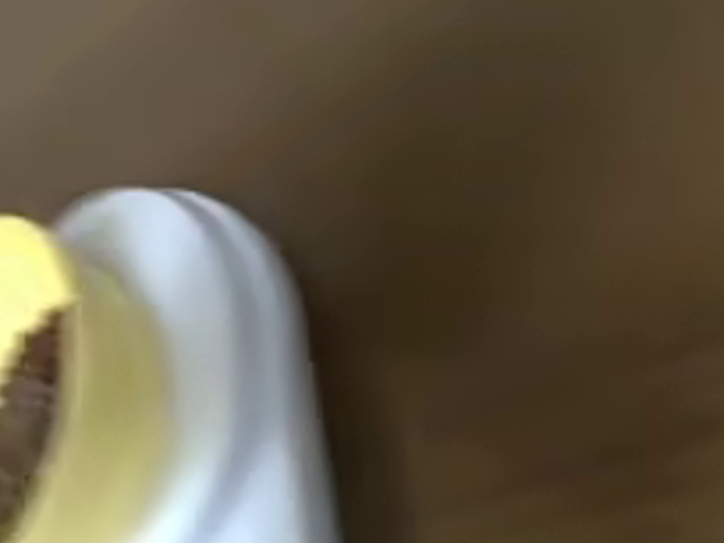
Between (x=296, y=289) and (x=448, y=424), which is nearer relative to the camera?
(x=448, y=424)

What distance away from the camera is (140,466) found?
33.2 centimetres

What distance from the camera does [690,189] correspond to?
1.002 ft

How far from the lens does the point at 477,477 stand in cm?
32.1

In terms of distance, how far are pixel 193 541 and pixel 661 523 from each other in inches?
5.18

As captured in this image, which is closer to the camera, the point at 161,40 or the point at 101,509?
the point at 101,509

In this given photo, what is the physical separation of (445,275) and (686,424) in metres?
0.085

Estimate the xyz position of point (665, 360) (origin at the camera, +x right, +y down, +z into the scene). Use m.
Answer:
(0.072, 0.021, 0.298)

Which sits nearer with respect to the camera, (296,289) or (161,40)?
(296,289)

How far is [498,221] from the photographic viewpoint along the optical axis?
0.340m

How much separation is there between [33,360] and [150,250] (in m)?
0.059

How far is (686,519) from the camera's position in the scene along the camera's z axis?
0.283 metres

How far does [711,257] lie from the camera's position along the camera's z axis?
0.297 meters

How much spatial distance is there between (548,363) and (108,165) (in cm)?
23.5

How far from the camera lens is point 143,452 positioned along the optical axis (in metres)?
0.333

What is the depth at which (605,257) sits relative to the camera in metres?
0.315

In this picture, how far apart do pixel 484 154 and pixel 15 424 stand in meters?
0.178

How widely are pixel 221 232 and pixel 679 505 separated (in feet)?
0.522

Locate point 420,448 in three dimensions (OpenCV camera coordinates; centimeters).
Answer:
(1.5, 4.9, 33.5)

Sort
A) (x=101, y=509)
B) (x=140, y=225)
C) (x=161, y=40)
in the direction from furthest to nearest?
(x=161, y=40) > (x=140, y=225) > (x=101, y=509)

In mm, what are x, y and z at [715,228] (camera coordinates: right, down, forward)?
(85, -11, 298)

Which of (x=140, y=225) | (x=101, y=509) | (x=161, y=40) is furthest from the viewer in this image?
(x=161, y=40)

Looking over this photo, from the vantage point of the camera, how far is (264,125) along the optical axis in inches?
16.54
